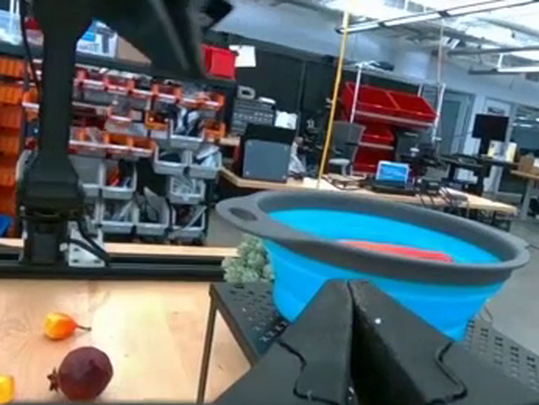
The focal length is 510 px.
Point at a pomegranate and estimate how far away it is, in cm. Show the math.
Position in the image: (80, 379)
Edge pixels: (64, 360), (102, 392)
Apparent span = √((102 - 64)² + (392 - 360)²) = 50 px
Actual span ≈ 4.5 cm
Depth = focal length · actual span / apparent span = 510 · 4.5 / 50 = 45.9 cm
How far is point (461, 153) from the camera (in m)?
5.966
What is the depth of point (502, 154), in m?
5.811
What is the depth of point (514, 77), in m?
5.961
